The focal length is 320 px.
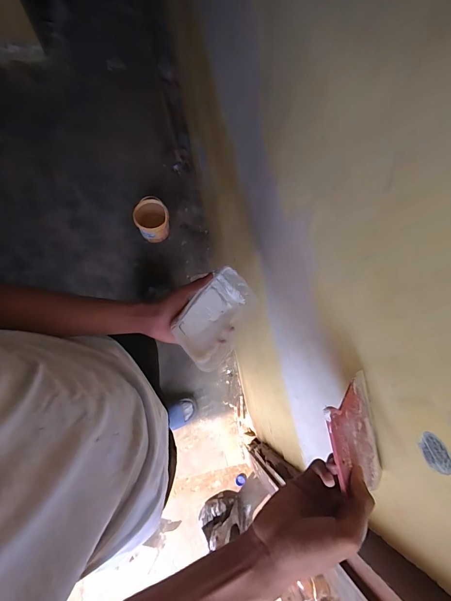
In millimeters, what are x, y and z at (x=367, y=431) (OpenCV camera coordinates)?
(153, 142, 344)

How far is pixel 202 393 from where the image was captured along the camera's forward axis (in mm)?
1396

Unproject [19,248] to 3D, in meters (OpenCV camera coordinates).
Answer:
(-0.964, -0.244, 1.489)

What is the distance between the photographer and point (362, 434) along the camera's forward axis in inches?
13.22

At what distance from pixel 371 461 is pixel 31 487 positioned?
319 mm

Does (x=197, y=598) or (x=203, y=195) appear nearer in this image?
(x=197, y=598)

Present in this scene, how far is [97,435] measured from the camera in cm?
33.7

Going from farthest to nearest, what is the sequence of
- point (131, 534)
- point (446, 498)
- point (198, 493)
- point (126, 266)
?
point (126, 266) → point (198, 493) → point (131, 534) → point (446, 498)

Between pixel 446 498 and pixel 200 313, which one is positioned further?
pixel 200 313

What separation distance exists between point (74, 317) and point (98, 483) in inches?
9.27

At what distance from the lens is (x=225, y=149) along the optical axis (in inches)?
42.82

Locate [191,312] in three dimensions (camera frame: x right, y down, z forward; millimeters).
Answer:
(-62, 21, 575)

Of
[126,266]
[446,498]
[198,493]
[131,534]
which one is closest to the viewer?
[446,498]

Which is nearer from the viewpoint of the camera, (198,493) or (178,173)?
(198,493)

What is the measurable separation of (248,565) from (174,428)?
3.553 ft

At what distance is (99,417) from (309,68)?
83.8cm

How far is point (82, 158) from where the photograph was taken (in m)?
1.564

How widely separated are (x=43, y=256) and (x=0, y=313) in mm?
1258

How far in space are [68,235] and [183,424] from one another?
40.31 inches

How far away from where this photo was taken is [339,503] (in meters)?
0.290

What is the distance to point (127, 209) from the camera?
149.5cm

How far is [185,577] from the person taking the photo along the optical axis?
0.307 m

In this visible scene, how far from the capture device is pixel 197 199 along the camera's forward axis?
159.2cm
